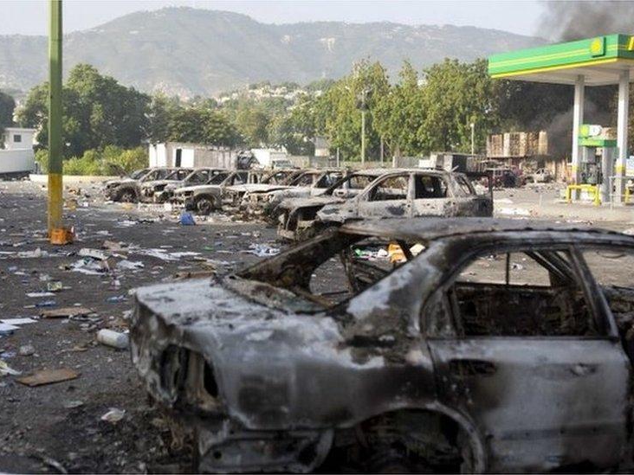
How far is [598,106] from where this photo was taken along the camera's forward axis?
238ft

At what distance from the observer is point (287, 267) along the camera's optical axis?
16.6ft

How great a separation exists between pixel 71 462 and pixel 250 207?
54.8ft

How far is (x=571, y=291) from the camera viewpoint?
200 inches

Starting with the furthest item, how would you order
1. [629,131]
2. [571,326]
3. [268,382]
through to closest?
[629,131] → [571,326] → [268,382]

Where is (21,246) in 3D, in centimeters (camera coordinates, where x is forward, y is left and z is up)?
(1451, 547, -16)

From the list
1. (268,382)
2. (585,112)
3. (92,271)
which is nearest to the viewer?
(268,382)

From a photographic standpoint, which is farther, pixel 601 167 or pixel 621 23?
pixel 621 23

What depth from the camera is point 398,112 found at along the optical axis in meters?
68.1

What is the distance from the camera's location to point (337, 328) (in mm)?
3608

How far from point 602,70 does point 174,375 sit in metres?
33.9

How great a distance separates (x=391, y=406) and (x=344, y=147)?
7397 cm

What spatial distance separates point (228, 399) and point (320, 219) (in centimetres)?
1099

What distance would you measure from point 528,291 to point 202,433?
2663 mm

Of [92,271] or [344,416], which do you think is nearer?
[344,416]

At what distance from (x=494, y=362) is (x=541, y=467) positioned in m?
0.56

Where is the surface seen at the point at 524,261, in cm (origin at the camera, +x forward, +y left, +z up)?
(1249, -321, -38)

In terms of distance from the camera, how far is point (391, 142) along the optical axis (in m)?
70.6

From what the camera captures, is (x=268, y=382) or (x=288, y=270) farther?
(x=288, y=270)

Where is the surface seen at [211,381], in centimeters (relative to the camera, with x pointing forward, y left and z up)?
(356, 47, -65)

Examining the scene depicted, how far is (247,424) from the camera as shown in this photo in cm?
333

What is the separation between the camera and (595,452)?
385 centimetres

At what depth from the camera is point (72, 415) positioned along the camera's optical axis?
5116mm
